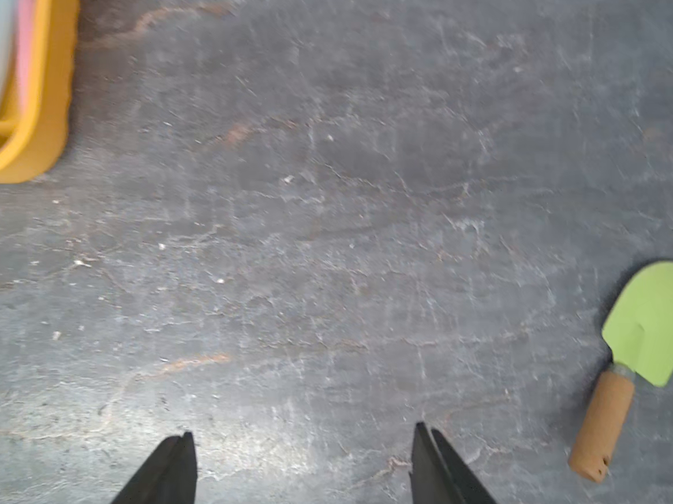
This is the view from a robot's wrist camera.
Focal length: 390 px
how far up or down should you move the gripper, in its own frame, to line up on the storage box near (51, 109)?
up: 5.0 cm

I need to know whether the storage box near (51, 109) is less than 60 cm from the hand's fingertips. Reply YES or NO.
YES

